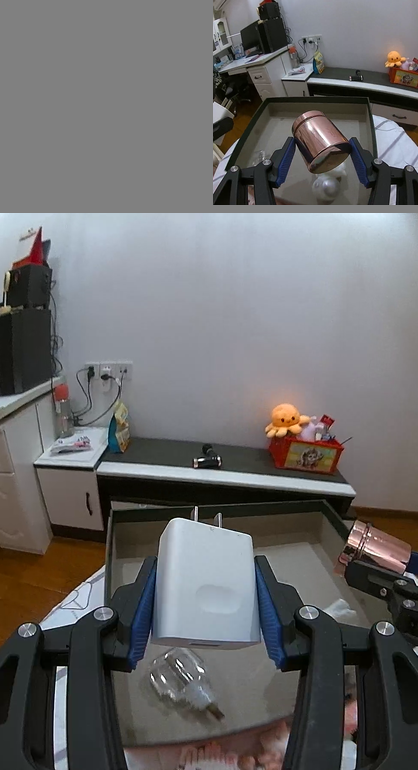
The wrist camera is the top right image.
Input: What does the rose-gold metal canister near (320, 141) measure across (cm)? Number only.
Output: 4.0
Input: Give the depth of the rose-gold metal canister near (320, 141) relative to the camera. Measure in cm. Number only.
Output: 9.1
